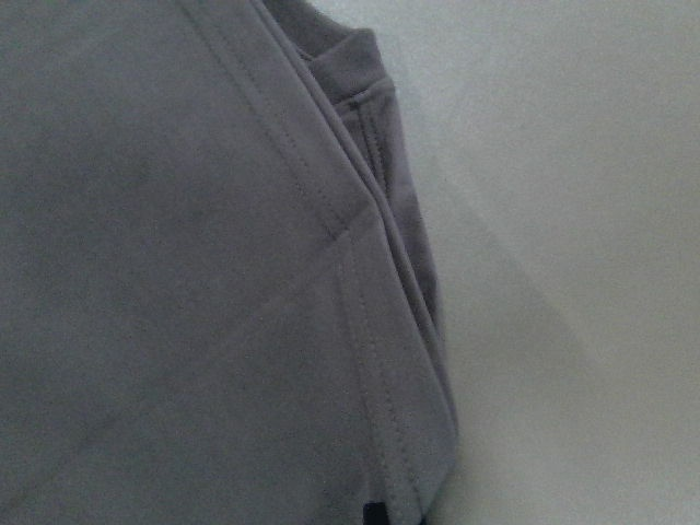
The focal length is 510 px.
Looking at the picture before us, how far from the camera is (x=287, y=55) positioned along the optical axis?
17.9 cm

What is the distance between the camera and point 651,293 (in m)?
0.169

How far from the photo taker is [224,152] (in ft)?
0.589

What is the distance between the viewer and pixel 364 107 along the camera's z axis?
17.7 centimetres

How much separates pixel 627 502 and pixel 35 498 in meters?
0.199

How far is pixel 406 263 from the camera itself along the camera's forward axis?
0.568 feet

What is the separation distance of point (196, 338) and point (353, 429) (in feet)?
0.205

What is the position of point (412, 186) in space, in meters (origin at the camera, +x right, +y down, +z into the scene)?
(0.021, -0.026, 0.176)

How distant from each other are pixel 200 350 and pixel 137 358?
0.075 ft

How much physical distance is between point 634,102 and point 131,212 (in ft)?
0.591

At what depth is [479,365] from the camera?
0.171 metres

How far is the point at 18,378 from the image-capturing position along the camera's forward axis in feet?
0.581

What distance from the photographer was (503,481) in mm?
169

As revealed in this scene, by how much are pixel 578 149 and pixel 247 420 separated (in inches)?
5.75

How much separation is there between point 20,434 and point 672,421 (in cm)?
22.1

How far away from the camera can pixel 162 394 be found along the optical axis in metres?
0.174

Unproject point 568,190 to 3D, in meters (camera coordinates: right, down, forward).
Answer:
(0.074, -0.024, 0.173)

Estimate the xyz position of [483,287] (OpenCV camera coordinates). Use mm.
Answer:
(45, 9, 173)
